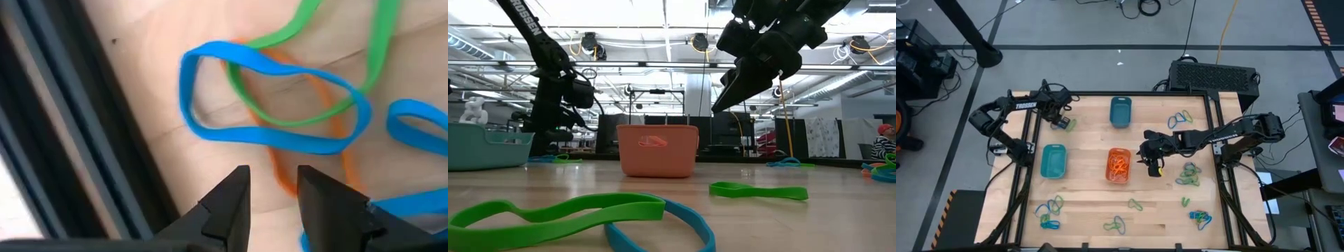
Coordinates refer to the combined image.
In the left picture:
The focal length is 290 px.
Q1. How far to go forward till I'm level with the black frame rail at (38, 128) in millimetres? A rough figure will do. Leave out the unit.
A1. 38

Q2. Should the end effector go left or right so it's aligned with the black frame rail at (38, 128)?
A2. left

